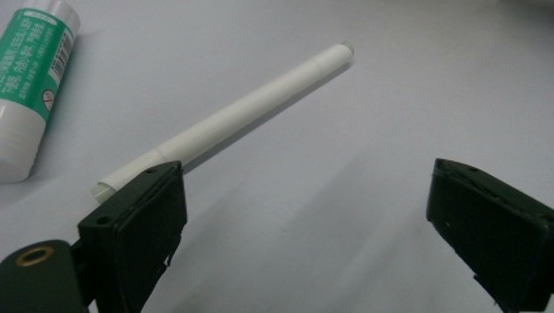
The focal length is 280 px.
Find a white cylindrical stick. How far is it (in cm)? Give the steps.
Location: (186, 146)
Edges: (218, 112), (231, 135)
Span in the image = sqrt((231 - 218)**2 + (135 - 112)**2) = 26 px
Actual span ~ 1.2 cm
Distance from the camera = focal length * actual span / span in the image = 280 * 1.2 / 26 = 12.9 cm
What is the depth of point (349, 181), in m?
0.130
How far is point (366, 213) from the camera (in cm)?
12.3
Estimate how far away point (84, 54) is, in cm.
15.8
